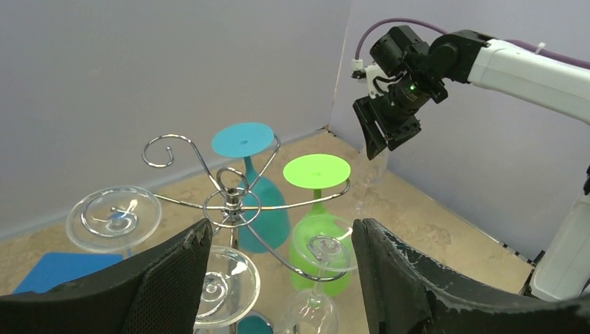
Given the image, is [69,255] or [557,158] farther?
[557,158]

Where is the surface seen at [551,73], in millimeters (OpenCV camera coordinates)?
(303, -111, 375)

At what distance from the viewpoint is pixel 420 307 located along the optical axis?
0.075 metres

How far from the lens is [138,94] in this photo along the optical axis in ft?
2.304

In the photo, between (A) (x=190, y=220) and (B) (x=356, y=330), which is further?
(A) (x=190, y=220)

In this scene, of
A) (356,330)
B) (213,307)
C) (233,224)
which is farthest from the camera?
(356,330)

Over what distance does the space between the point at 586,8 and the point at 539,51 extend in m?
0.291

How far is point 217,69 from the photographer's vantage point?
793mm

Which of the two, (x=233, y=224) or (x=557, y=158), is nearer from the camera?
(x=233, y=224)

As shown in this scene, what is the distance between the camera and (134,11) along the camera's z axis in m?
0.622

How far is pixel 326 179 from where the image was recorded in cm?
35.5

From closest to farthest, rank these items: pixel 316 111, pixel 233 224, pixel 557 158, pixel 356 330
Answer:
pixel 233 224
pixel 356 330
pixel 557 158
pixel 316 111

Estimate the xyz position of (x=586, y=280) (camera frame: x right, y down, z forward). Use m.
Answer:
(0.397, 0.155, 0.428)

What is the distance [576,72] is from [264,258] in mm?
577

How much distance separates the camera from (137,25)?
63.6cm

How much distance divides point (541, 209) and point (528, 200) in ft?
0.107

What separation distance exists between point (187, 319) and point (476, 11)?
0.849 metres

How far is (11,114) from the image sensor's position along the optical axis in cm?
58.0

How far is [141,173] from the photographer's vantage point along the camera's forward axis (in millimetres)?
801

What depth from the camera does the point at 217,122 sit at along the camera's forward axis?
2.867 ft

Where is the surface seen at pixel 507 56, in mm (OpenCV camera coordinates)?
(264, -137, 398)

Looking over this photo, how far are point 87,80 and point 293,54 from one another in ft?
1.668
